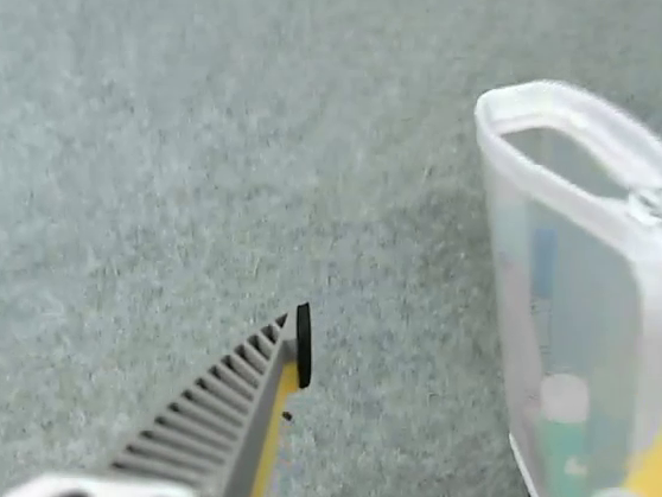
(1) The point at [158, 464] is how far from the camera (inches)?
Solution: 3.3 inches
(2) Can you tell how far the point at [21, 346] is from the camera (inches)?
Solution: 12.6 inches
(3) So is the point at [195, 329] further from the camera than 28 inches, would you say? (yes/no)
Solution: no
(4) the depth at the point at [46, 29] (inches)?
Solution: 14.7 inches
